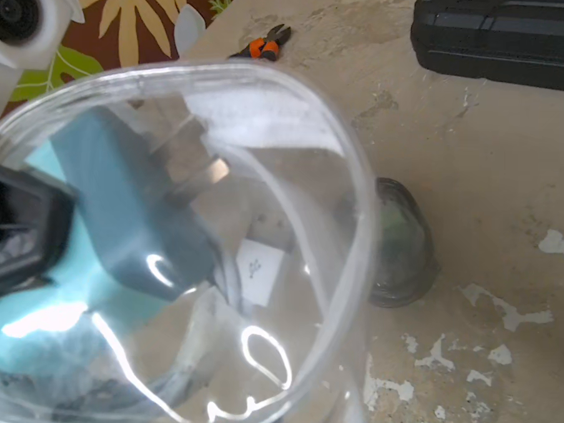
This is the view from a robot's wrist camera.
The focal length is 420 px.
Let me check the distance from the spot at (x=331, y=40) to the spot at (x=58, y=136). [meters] 0.521 meters
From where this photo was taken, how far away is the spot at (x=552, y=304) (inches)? 12.3 inches
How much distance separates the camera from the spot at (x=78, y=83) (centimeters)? 10.0 centimeters
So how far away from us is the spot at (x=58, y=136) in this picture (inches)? 3.7 inches
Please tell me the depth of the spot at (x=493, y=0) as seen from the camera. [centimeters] 40.2 centimeters
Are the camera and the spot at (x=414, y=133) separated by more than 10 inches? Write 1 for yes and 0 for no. 1
